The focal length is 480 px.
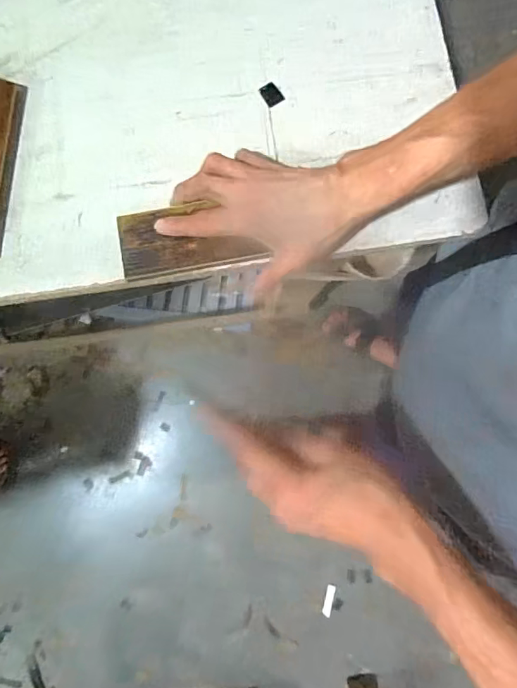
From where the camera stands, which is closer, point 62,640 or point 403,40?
point 403,40

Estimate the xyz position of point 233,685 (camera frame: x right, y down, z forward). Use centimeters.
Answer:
(-6.1, 79.3, 123.6)

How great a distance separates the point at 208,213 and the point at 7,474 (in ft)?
3.63

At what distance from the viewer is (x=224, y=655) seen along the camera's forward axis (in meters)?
1.24

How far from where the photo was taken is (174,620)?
4.085ft

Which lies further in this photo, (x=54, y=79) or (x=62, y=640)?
(x=62, y=640)

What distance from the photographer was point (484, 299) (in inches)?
14.18

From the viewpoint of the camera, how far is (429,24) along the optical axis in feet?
1.50

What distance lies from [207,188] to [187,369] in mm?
945

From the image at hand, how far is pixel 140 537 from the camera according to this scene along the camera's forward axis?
1.27 metres

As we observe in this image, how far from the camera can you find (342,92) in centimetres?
45.3

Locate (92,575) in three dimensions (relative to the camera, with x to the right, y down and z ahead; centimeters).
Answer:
(-42.1, 57.5, 128.0)

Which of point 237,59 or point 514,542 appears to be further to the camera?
point 237,59

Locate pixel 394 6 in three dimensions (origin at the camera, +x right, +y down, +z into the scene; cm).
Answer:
(14.0, -34.7, 45.8)

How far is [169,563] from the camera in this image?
126.5cm

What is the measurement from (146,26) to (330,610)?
1.29m

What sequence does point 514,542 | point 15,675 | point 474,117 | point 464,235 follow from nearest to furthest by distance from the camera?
1. point 474,117
2. point 514,542
3. point 464,235
4. point 15,675

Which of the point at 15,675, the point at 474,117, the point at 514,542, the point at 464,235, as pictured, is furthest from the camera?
the point at 15,675

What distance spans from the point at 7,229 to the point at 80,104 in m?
0.14

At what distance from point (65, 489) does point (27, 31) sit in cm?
110.0

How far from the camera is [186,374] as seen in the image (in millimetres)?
1310

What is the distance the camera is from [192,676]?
1221 millimetres

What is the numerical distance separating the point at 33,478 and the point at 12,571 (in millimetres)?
234
